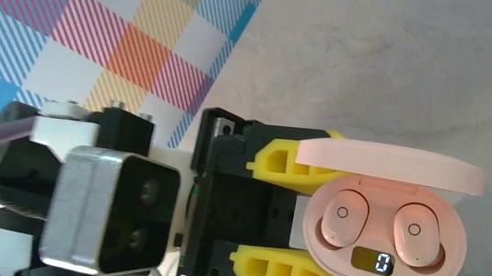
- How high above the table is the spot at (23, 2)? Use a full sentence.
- Relative to the table, the height of the spot at (23, 2) is 0.294m.
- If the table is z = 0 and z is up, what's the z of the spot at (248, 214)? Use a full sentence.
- Relative to the table, the height of the spot at (248, 214) is 0.237m.
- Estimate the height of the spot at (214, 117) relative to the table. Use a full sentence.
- Measured up from the table, the spot at (214, 117) is at 0.265m.
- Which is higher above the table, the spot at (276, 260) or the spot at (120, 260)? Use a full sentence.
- Of the spot at (276, 260) and the spot at (120, 260), the spot at (120, 260) is higher.
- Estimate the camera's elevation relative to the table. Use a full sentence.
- The camera is 0.374m above the table.
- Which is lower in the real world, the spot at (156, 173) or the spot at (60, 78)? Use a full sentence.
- The one that's lower is the spot at (60, 78).
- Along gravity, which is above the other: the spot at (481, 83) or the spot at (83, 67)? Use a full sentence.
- The one that's higher is the spot at (83, 67).
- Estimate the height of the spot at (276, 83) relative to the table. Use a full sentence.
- The spot at (276, 83) is 0.000m above the table.
